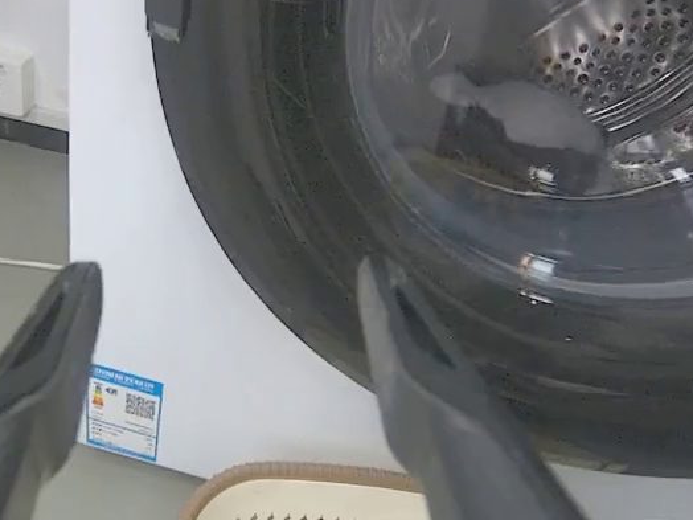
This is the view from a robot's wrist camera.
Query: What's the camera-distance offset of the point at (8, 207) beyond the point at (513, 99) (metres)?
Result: 0.49 m
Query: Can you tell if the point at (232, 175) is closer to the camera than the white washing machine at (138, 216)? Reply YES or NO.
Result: YES
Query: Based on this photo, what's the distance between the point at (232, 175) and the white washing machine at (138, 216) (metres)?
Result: 0.10 m
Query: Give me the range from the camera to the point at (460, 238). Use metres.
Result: 0.42 m
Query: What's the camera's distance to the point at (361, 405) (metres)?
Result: 0.51 m
